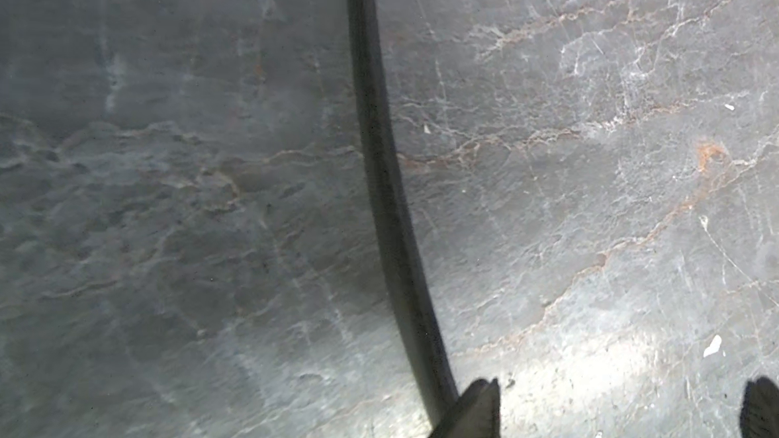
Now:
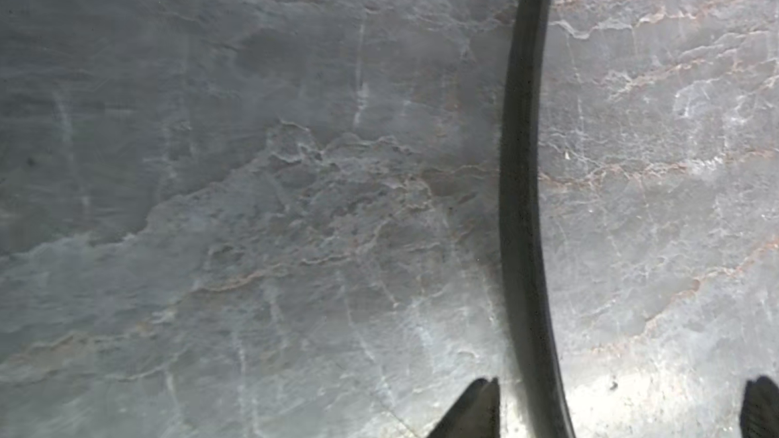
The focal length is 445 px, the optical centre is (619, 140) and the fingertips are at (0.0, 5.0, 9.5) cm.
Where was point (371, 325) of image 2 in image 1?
[166, 362]
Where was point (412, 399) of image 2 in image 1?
out of view
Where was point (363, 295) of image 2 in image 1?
[147, 327]
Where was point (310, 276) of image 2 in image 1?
[58, 313]
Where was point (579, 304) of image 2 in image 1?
[458, 299]
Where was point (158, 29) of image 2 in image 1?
out of view
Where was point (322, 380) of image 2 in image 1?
out of view
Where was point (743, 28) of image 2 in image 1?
out of view
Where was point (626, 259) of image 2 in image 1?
[514, 241]
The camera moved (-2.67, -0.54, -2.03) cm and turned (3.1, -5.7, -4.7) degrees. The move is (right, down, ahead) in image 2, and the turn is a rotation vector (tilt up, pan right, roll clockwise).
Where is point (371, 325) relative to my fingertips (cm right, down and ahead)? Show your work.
Same point in image 1: (166, 362)
Lens distortion: small
Without the rotation = (166, 362) rotated by (-3.1, 5.7, 4.7) degrees = (223, 337)
Parallax in x = 223 - 371 = -148 px
Pixels from centre = 223 - 619 = -396 px
Depth = (focal length * move right - pixels from centre * move ahead) / parallax = (445 * (-2.67) - (-396) * (-2.03)) / (-148) = (-1188.15 - 803.88) / (-148) = -1992.03 / (-148) = 13.5 cm
Right of the camera ~ -7.6 cm
Down from the camera ~ 5.2 cm
Offset = (right, down, depth) - fingertips = (-7.6, 5.2, 13.5) - (0.0, 5.0, 9.5) = (-7.6, 0.2, 4.0) cm
Between the fingers? no
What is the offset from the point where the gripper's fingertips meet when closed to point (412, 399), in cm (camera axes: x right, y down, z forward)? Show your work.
Same point in image 1: out of view, so can't triangulate
Depth ~ 14.0 cm
Right of the camera ~ -6.5 cm
Down from the camera ~ 7.6 cm
Offset = (right, down, depth) - fingertips = (-6.5, 7.6, 14.0) - (0.0, 5.0, 9.5) = (-6.5, 2.6, 4.5) cm
Between the fingers? no
